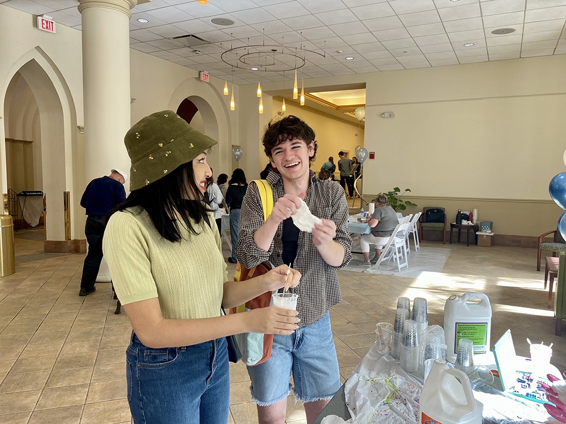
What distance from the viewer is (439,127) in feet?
31.5

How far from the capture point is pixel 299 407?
8.71 feet

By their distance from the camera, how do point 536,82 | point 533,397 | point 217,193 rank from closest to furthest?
point 533,397, point 217,193, point 536,82

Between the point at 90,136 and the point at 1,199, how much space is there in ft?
6.33

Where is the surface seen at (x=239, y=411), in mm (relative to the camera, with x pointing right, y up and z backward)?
(-274, -1245, -2584)

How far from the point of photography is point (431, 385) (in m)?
1.07

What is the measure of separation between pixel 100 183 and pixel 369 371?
4.23m

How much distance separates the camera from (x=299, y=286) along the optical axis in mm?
1594

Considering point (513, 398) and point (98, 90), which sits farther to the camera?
point (98, 90)

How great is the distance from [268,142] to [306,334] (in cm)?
76

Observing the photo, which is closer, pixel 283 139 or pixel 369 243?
pixel 283 139

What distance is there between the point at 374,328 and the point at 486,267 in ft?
12.5

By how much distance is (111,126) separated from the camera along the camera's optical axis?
220 inches

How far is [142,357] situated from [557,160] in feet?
31.9

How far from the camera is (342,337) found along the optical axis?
3748 millimetres

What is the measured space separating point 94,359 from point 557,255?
6577mm

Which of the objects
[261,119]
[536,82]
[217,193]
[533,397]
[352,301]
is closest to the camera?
[533,397]

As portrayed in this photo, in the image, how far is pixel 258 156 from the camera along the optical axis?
11.7m

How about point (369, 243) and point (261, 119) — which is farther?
point (261, 119)

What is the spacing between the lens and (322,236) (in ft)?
4.79

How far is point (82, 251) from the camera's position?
7.63 meters

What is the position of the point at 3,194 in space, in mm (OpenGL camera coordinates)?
(-4250, 262, -6289)

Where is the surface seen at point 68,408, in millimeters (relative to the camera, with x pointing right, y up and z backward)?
(-1349, -1238, -2607)
